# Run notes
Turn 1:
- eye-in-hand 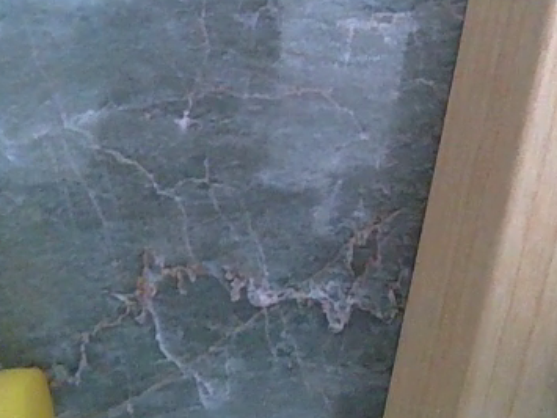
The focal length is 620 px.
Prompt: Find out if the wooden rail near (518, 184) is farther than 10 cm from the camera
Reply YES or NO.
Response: NO

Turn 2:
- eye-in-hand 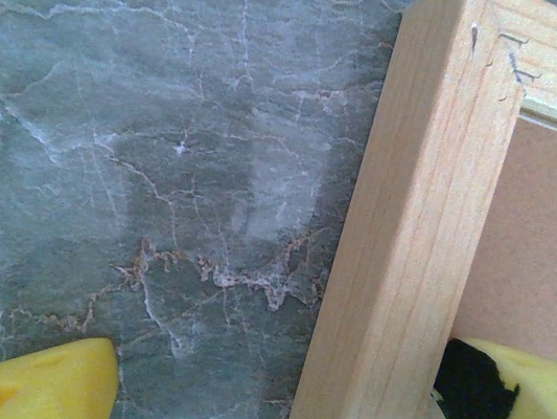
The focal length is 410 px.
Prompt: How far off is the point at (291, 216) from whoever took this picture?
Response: about 9.7 cm

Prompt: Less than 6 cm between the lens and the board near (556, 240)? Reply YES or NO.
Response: NO

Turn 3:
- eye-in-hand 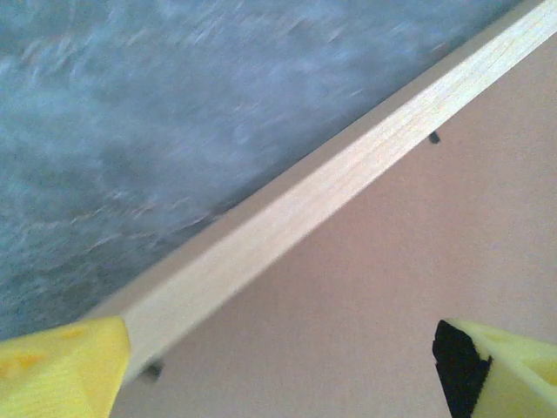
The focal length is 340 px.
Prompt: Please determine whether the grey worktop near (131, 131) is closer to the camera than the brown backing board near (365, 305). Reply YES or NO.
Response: YES

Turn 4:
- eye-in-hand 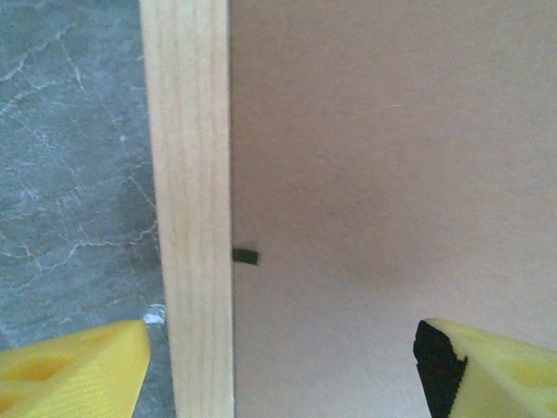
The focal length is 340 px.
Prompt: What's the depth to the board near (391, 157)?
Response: about 10.6 cm

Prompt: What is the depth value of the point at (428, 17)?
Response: about 9.4 cm

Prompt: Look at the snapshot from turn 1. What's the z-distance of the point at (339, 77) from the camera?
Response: about 9.6 cm

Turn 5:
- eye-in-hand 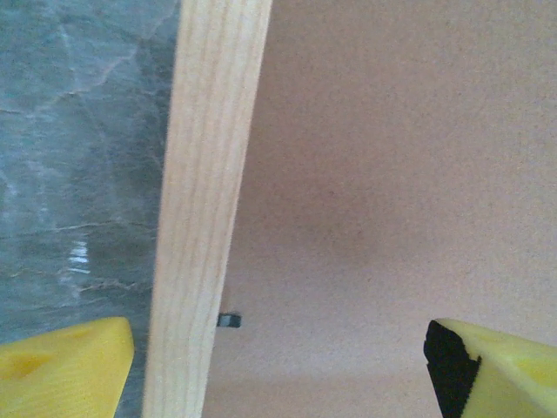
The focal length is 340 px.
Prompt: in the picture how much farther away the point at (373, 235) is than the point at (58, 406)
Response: about 6.1 cm

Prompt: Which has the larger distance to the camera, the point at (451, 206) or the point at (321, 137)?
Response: the point at (451, 206)

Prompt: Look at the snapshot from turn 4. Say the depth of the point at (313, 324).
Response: about 12.4 cm

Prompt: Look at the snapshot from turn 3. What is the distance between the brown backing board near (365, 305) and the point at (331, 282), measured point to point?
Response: about 2.8 cm

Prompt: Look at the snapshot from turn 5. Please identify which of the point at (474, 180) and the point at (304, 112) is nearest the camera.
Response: the point at (304, 112)

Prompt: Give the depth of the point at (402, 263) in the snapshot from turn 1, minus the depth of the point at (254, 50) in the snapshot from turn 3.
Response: -3.1 cm

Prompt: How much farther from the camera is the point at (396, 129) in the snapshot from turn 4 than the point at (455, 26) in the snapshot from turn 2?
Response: 2.9 cm

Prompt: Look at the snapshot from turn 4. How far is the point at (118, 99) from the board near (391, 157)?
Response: about 8.3 cm

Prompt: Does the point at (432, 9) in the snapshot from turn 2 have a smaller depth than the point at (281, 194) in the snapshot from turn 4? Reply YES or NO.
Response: YES

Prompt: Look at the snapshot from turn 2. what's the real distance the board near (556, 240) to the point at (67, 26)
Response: about 12.9 cm

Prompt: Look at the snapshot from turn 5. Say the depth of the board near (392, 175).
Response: about 12.0 cm

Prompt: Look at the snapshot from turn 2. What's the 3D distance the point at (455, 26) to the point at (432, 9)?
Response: about 1.1 cm

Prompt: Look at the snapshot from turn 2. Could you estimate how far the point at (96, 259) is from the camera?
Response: about 8.9 cm

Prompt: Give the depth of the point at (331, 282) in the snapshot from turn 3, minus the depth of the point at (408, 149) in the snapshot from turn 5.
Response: 5.1 cm

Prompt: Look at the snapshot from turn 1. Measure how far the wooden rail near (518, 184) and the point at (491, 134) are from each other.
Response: about 0.9 cm

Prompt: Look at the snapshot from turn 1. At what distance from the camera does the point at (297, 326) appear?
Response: about 10.6 cm

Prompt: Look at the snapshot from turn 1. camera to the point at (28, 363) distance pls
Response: about 10.1 cm

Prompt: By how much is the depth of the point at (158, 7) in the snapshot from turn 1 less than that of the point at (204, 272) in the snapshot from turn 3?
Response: 2.4 cm

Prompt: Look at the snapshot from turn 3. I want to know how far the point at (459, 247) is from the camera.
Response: about 20.9 cm

